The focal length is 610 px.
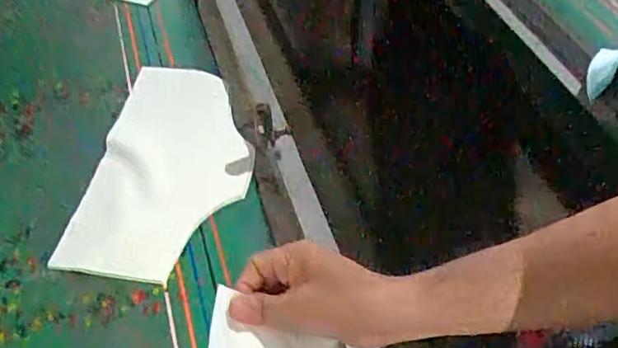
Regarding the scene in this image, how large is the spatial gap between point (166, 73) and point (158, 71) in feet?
0.035

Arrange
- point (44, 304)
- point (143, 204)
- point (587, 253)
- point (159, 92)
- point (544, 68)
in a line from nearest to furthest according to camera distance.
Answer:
point (587, 253)
point (44, 304)
point (143, 204)
point (159, 92)
point (544, 68)

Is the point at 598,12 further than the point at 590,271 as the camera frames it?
Yes

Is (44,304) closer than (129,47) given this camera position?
Yes

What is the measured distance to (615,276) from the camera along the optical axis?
43.9cm

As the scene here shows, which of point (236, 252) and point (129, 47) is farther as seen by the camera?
point (129, 47)

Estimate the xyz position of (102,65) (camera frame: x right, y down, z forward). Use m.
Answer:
(-0.275, -0.144, 0.819)

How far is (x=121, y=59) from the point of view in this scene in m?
0.830

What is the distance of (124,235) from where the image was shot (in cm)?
66.8

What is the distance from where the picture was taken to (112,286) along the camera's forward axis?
623 millimetres

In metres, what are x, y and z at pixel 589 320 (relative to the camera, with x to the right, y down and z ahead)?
(0.209, 0.109, 0.458)

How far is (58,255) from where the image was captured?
0.639 meters

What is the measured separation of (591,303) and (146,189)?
18.97 inches

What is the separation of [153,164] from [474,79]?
0.451m

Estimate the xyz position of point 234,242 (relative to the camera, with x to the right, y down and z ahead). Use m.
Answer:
(-0.087, 0.080, 0.719)

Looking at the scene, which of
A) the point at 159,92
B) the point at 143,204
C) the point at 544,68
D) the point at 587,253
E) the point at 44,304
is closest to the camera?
the point at 587,253

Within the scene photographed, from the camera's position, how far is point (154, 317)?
23.47 inches

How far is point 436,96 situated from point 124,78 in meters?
0.432

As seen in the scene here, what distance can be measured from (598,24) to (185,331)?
0.760m

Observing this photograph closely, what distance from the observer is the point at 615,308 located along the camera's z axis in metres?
0.450

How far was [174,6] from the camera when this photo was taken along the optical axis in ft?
3.168

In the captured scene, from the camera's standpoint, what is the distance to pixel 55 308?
60.5 centimetres

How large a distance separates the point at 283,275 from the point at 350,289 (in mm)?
54
